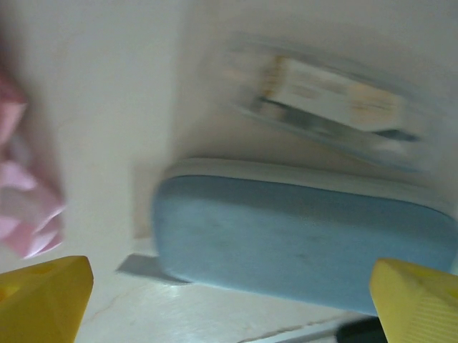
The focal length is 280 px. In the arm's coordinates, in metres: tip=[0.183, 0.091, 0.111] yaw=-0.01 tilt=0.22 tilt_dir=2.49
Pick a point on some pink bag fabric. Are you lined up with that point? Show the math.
Pink bag fabric: at (31, 207)
Where the gripper would land: (250, 199)
Offset right in the image ≈ -0.179 m
Offset up in the image ≈ -0.039 m
Image right, in the arm's axes = (cos(yaw), sin(yaw)) = (cos(-0.01), sin(-0.01)) = (1.000, -0.010)
Image up, in the arm's axes = (-sin(yaw), cos(yaw)) = (0.010, 1.000)
Move = offset right · image right + offset up · image up = -0.179 · (1.000, -0.010) + (-0.039) · (0.010, 1.000) = (-0.179, -0.037) m
New position = tip + move = (0.183, 0.091) + (-0.179, -0.037) = (0.004, 0.054) m
Distance to move = √((-0.179)² + (-0.037)²) = 0.183 m
Lined up (within 0.02 m)? 0.183 ≥ 0.02, so no
